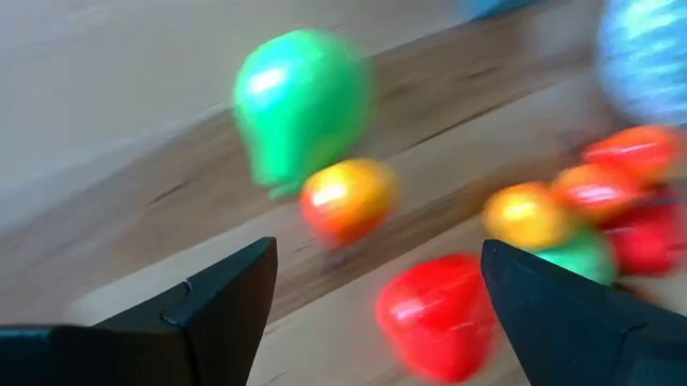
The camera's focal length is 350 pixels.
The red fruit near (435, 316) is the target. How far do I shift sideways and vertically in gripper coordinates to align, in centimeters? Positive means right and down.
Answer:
+2.8, +4.3
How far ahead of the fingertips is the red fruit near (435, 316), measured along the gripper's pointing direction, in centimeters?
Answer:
2.4
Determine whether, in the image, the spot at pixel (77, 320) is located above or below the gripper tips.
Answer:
below
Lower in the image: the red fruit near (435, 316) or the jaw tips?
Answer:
the red fruit near (435, 316)
